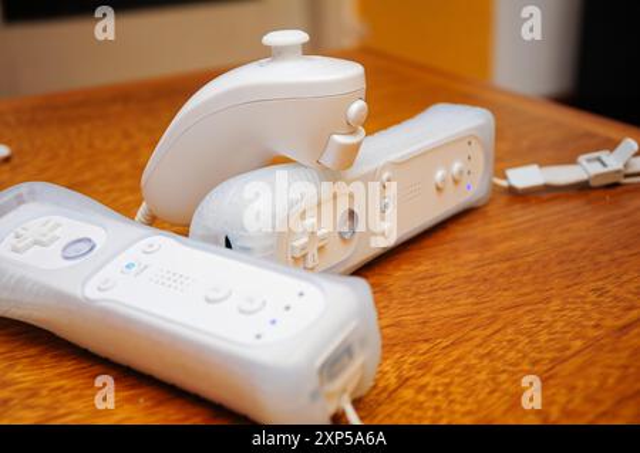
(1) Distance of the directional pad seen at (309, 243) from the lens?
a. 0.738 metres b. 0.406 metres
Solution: b
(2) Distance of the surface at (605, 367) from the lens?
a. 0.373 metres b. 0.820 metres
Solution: a
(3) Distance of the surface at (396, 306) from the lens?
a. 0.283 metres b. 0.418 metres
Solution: b
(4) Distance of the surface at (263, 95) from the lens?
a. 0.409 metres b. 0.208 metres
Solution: a
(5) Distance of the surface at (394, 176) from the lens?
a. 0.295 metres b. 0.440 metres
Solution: b
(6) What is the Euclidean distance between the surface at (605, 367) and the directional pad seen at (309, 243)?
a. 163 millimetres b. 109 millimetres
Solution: b
